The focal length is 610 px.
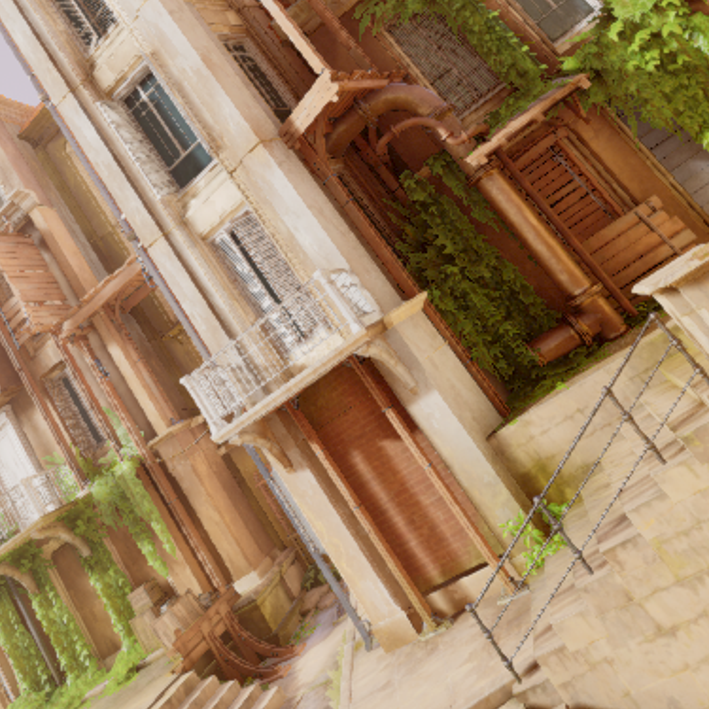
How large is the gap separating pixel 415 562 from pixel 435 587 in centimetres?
79

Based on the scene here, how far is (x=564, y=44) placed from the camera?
11.9 meters

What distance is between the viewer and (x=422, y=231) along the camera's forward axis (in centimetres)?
1210

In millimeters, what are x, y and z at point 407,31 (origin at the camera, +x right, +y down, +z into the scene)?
(1133, -6956, 12400)

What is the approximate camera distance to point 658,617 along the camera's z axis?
300 inches

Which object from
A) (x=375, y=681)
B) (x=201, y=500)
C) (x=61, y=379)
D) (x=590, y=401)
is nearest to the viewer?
(x=590, y=401)

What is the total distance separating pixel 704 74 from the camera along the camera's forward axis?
11.1 meters

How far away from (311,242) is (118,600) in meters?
12.4

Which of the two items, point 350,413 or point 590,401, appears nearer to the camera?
point 590,401

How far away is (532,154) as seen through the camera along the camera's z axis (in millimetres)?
11840

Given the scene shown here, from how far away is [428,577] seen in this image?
11.1 meters

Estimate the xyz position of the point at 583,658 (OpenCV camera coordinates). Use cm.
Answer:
(251, 336, 788)

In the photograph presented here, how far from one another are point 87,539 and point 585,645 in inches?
546

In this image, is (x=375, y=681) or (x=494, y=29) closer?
(x=375, y=681)

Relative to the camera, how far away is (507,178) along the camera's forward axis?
474 inches

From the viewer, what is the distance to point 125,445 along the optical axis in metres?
16.7

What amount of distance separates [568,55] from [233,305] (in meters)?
8.22

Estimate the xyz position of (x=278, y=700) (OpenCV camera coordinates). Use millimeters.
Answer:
(-1515, 6326, 12220)

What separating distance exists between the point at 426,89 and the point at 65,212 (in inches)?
492

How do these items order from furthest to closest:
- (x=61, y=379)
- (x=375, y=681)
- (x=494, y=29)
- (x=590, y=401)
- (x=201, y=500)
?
(x=61, y=379)
(x=201, y=500)
(x=494, y=29)
(x=375, y=681)
(x=590, y=401)

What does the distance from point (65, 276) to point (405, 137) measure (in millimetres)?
10914

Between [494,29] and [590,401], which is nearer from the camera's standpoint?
[590,401]

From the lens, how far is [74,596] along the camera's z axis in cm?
1792
